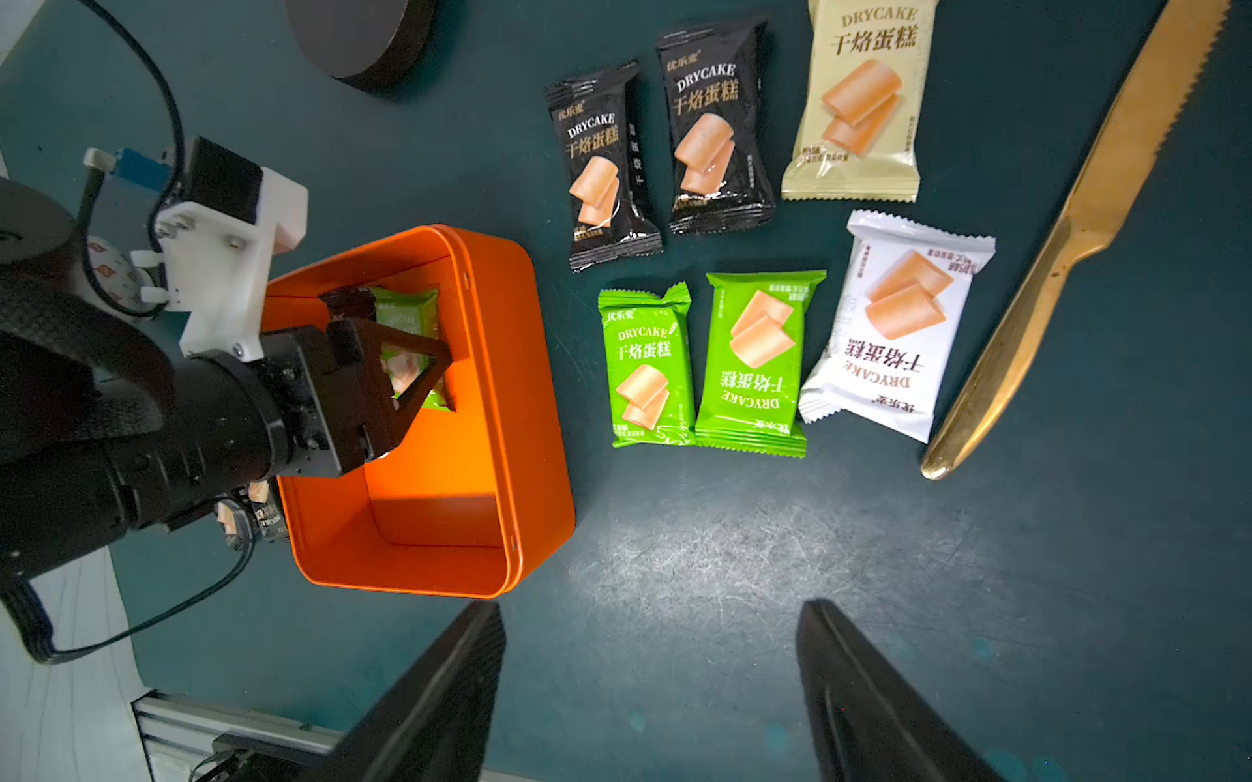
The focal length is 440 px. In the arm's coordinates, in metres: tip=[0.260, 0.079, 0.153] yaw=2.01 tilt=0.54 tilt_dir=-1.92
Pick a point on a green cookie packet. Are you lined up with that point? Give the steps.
Green cookie packet: pixel (406, 315)
Going straight down, the gripper lands at: (753, 466)
Gap right in the image ~ -0.219 m
Gap up in the image ~ 0.075 m
Image right, in the arm's axes = (cos(yaw), sin(yaw)) = (cos(2.01), sin(2.01)) = (-0.425, 0.905)
Image up, in the arm's axes = (-sin(yaw), cos(yaw)) = (-0.905, -0.425)
Move = gap right * image right + gap up * image up = -0.219 * (-0.425, 0.905) + 0.075 * (-0.905, -0.425) = (0.025, -0.230) m
New position = tip + move = (0.260, 0.079) + (0.025, -0.230) = (0.285, -0.151) m
Length of the move = sqrt(0.025**2 + (-0.230)**2) = 0.231 m
Lined up (within 0.02 m)? 0.231 >= 0.02, so no
